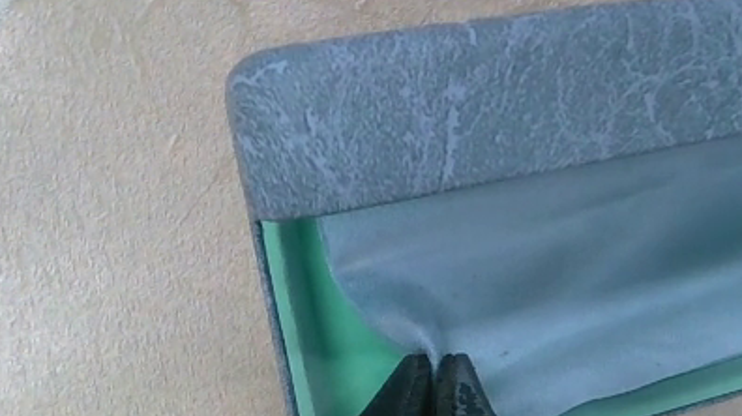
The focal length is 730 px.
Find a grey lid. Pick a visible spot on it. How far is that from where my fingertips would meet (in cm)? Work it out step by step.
Where the fingertips would meet: at (435, 371), depth ~ 14.8 cm
Grey lid: at (360, 120), depth ~ 7.1 cm
Forward = object depth - fingertip depth = 7.1 - 14.8 = -7.7 cm
Right of the fingertips ~ -0.3 cm
Down from the fingertips ~ -3.7 cm
Distance = sqrt(forward**2 + right**2 + down**2) = sqrt((-7.7)**2 + (-0.3)**2 + (-3.7)**2) = 8.5 cm
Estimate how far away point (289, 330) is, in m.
0.138
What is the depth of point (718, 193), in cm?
15.3
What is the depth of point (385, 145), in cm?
7.2
